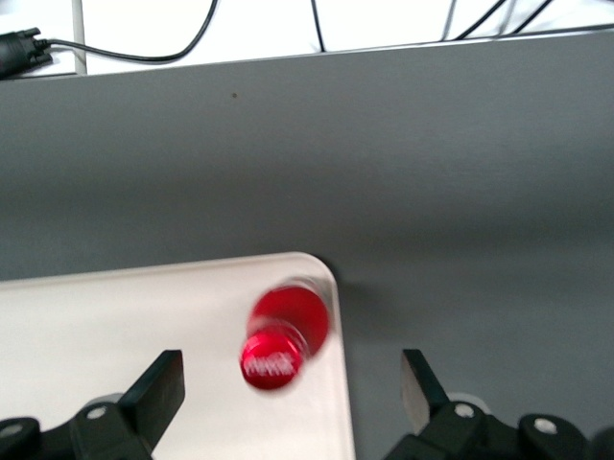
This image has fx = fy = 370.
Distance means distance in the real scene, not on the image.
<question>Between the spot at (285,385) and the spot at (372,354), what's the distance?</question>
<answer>18 centimetres</answer>
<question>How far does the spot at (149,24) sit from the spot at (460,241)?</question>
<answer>37 centimetres</answer>
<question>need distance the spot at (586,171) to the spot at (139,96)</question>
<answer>43 centimetres</answer>
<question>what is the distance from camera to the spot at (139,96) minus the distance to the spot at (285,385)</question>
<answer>18 centimetres</answer>
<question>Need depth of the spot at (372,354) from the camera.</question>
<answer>33 centimetres</answer>
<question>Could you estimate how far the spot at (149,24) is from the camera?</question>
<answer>36 centimetres</answer>
